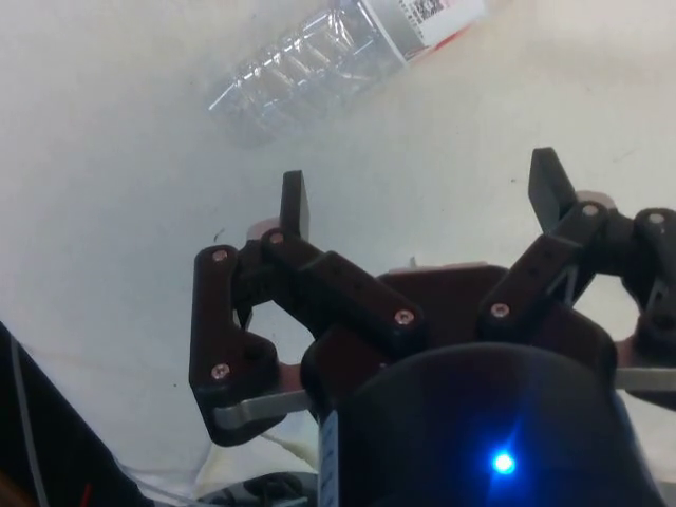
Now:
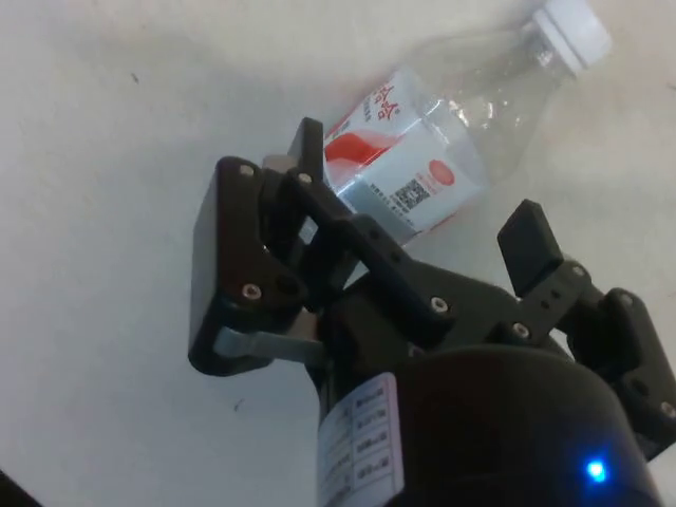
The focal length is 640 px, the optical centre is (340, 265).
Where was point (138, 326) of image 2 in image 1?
[136, 141]
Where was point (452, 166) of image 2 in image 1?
out of view
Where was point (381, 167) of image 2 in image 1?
out of view
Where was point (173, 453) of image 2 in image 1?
[148, 281]
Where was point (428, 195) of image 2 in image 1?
[442, 8]
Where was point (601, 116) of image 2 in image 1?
out of view
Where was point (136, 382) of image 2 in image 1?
[124, 201]
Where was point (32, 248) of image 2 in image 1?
[45, 43]
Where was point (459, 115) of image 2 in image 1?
out of view
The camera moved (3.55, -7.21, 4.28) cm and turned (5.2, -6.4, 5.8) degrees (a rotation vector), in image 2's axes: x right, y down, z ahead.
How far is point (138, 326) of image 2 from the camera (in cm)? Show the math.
Same point in image 1: (136, 141)
Lens distortion: small
Without the rotation = (136, 141) rotated by (-5.2, 6.4, -5.8) degrees = (206, 220)
Shift in y = 220 - 326 = -106 px
Pixels from centre = 220 - 265 = -45 px
Depth = (focal length * move down - pixels from centre * move ahead) / shift = (640 * (-7.21) - (-45) * 4.28) / (-106) = (-4614.4 - (-192.6)) / (-106) = -4421.8 / (-106) = 41.7 cm
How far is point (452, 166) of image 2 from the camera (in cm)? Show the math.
Same point in image 1: out of view, so can't triangulate
Depth by eye ≈ 26.6 cm
